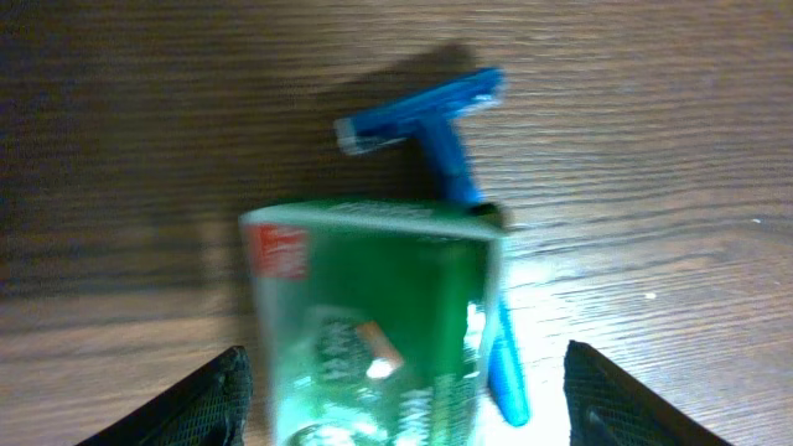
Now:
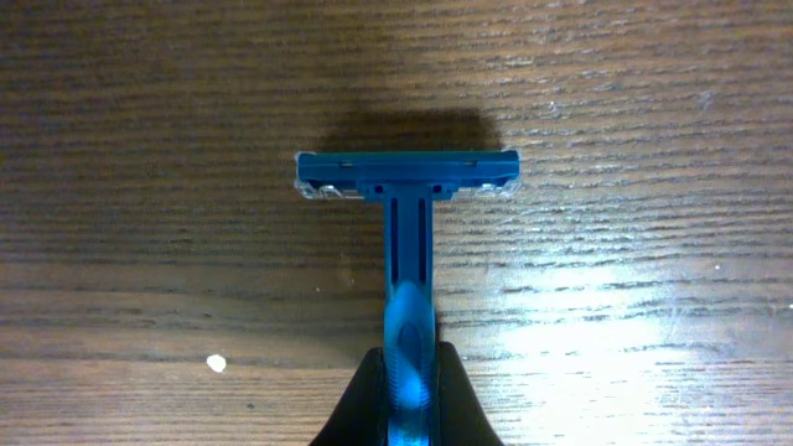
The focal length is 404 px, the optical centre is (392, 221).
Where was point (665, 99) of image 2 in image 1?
[683, 83]
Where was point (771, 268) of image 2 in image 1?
[743, 195]
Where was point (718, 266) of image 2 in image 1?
[714, 196]
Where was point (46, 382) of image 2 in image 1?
[208, 342]
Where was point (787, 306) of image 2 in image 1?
[752, 221]
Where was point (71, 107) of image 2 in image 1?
[281, 84]
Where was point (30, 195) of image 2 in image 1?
[229, 160]
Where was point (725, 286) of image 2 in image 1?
[719, 210]
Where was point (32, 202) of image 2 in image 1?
[230, 167]
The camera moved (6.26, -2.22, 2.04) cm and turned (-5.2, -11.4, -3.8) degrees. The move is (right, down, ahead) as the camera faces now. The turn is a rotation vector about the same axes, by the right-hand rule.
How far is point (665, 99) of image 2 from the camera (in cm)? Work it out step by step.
Same point in image 1: (683, 83)
Lens distortion: small
With the camera's turn undone = (683, 83) rotated by (5.2, 11.4, 3.8) degrees = (857, 35)
Shift in x = 857 - 665 = 192 px
Pixels from centre = 857 - 392 = 465 px
Depth = (focal length · move right - pixels from centre · move ahead) / shift = (404 · 6.26 - 465 · 2.04) / 192 = (2529.04 - 948.6) / 192 = 1580.44 / 192 = 8.2 cm
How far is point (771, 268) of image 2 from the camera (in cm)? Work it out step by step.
Same point in image 1: (743, 195)
Lens distortion: small
With the camera's turn undone = (743, 195) rotated by (5.2, 11.4, 3.8) degrees = (923, 179)
Shift in x = 923 - 771 = 152 px
Pixels from centre = 923 - 392 = 531 px
Depth = (focal length · move right - pixels from centre · move ahead) / shift = (404 · 6.26 - 531 · 2.04) / 152 = (2529.04 - 1083.24) / 152 = 1445.8 / 152 = 9.5 cm
